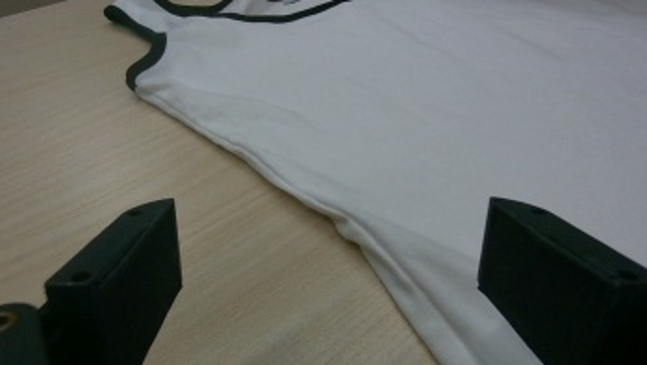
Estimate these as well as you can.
### the camera and the table at (x=17, y=136) more than 0.09m apart? Format: JSON
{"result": true}

### Which has the lower depth value, the spot at pixel (x=245, y=201) or the spot at pixel (x=390, y=254)? Format: JSON
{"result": "spot at pixel (x=390, y=254)"}

### Which one is less deep in the scene, the spot at pixel (x=427, y=221) or the spot at pixel (x=477, y=108)? Format: JSON
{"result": "spot at pixel (x=427, y=221)"}

### Estimate the camera's range to the spot at pixel (x=534, y=56). Use metres. Format: JSON
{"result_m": 0.256}

### Kindly provide the distance between the spot at pixel (x=245, y=201) and the spot at pixel (x=477, y=108). Use metres. Format: JSON
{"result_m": 0.130}

